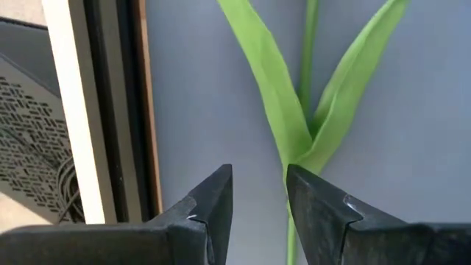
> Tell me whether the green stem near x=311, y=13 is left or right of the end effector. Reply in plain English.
Hmm, right.
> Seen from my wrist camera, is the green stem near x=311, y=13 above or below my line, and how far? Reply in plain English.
Looks like 2.7 inches up.
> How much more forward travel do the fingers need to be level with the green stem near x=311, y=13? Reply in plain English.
Something like 0.6 inches.
